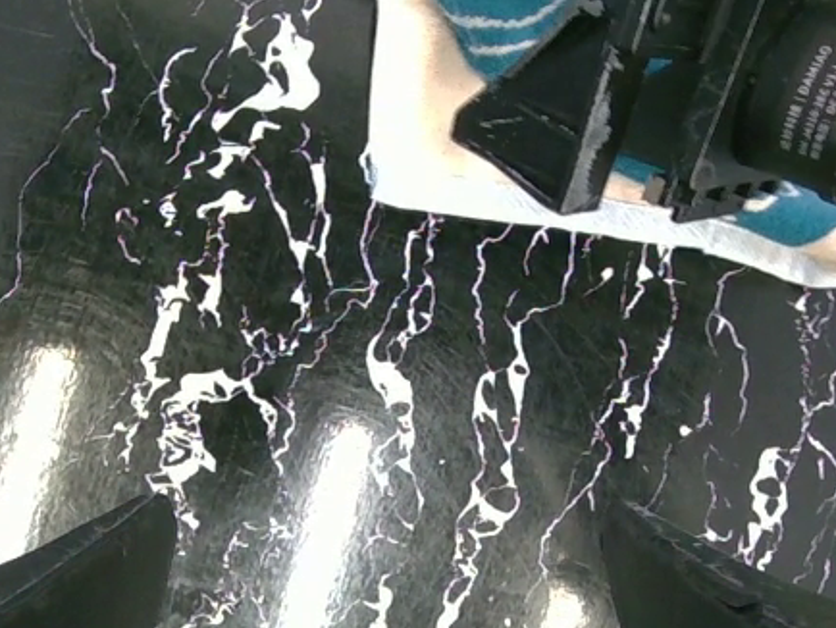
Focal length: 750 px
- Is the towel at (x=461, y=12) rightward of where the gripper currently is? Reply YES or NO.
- YES
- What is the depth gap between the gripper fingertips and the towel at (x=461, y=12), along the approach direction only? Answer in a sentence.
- Along the gripper's pointing direction, the towel at (x=461, y=12) lies ahead of the fingertips by 0.255 meters.
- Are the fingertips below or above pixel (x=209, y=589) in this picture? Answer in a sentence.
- The fingertips appear above pixel (x=209, y=589) in the picture.
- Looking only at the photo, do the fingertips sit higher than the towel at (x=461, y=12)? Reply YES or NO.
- NO.
